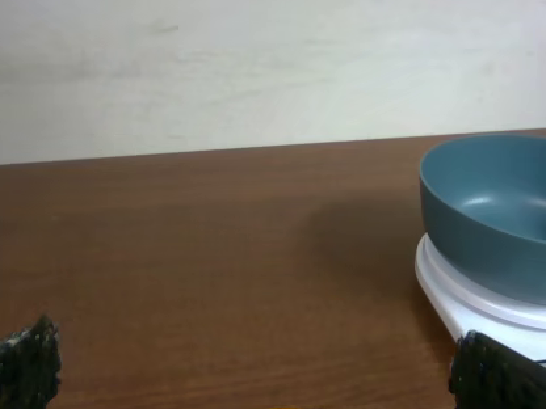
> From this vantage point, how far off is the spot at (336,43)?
Roughly 56.9 cm from the viewpoint.
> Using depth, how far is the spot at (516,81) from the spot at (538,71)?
3.4 cm
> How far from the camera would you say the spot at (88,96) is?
Close to 56.2 cm.
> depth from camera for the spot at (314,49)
The camera is 56.8 cm from the spot at (314,49).
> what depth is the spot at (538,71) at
About 62.4 cm.
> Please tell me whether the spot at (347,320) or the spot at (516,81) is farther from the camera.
My answer is the spot at (516,81).
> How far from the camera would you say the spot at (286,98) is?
Roughly 59.8 cm.
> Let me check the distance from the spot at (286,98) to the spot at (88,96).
My estimate is 26.9 cm.
